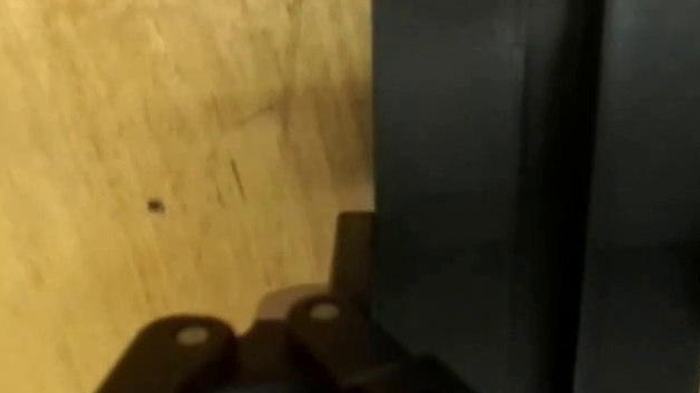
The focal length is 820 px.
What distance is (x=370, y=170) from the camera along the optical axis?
218 millimetres

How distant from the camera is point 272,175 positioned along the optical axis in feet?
0.722

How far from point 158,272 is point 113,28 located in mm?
69

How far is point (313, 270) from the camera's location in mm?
230

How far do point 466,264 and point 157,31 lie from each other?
0.361 feet

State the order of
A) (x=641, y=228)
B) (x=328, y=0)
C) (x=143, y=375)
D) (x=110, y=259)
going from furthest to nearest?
(x=110, y=259)
(x=328, y=0)
(x=641, y=228)
(x=143, y=375)

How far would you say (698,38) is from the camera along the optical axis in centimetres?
12.4

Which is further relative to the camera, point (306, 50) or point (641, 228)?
point (306, 50)

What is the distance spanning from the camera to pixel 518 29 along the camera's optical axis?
0.405 feet

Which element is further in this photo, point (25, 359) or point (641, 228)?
point (25, 359)

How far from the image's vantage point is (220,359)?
11.1 centimetres

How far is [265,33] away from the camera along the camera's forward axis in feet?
0.675

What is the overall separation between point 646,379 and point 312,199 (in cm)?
10.3

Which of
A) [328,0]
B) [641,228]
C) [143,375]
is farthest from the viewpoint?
[328,0]

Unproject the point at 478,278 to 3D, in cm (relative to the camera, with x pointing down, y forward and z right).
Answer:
(1.4, 14.0, 2.2)

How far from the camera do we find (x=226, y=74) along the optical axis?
0.690 feet

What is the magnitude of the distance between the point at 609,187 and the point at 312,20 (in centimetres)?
9.8

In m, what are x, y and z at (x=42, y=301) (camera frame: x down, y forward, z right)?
(0.029, 0.237, -0.087)

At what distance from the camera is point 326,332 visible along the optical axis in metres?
0.117

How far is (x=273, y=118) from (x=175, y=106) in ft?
0.085

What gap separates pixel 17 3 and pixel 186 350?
0.132 m

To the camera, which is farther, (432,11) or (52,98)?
(52,98)

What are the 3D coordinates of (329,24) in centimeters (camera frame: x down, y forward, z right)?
(-4.3, 20.4, -0.5)
